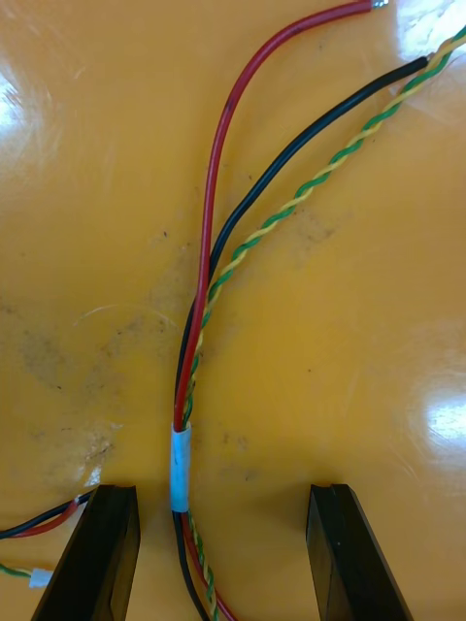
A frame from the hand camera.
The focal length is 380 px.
point column 411, row 565 behind point column 267, row 189 (depth) = 3 cm
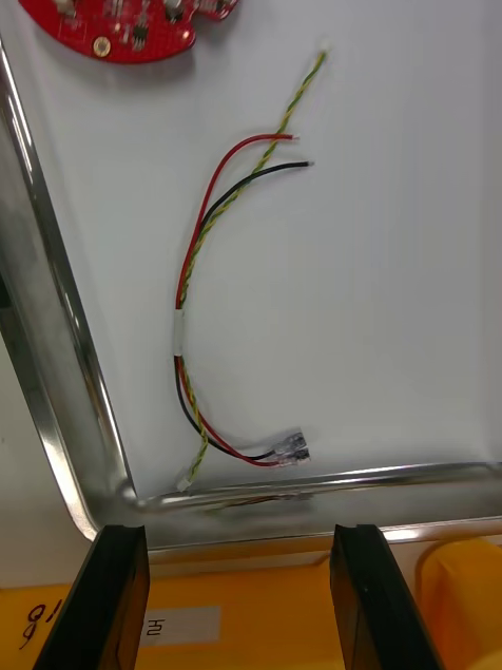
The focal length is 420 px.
point column 266, row 562 behind point column 484, row 364 (depth) = 4 cm
